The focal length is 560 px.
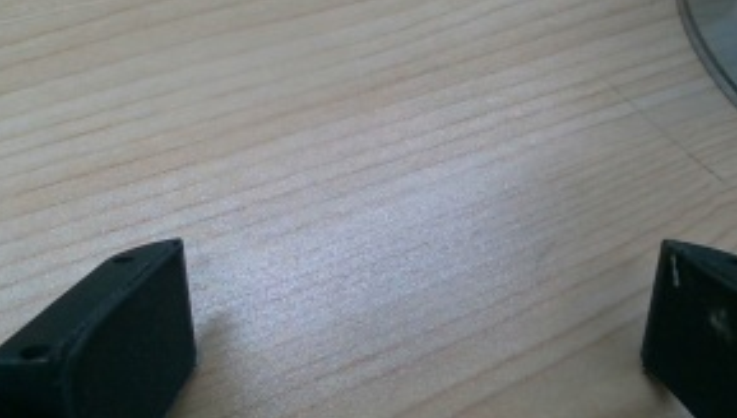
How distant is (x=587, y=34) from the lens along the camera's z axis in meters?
0.142

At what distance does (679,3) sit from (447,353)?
0.116 m

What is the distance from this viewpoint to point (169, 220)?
11.3 cm

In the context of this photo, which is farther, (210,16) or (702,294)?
(210,16)

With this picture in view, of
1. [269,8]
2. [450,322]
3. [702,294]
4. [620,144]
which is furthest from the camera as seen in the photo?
[269,8]

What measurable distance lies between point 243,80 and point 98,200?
0.043 m

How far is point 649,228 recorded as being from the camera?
0.113 metres

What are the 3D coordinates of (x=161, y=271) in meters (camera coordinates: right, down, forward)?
(-0.030, 0.009, 0.078)

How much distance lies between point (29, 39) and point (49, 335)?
4.22 inches

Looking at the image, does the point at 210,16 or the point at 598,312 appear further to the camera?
the point at 210,16

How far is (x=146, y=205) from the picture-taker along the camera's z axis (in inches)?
4.51

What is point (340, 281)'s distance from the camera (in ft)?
0.349

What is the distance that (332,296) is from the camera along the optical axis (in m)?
0.105

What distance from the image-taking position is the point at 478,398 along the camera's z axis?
3.75 inches

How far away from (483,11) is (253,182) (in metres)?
0.076

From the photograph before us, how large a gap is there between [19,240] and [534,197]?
10.5 centimetres

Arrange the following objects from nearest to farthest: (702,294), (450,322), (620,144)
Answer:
(702,294), (450,322), (620,144)

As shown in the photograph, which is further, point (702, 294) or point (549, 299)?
point (549, 299)

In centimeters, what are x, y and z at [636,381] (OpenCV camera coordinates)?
(4.8, 3.1, 9.7)

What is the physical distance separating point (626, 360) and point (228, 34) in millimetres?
116

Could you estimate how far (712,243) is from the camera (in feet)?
0.366

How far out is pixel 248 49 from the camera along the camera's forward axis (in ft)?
0.451

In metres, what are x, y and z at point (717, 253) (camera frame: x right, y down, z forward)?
(0.052, 0.007, 0.083)
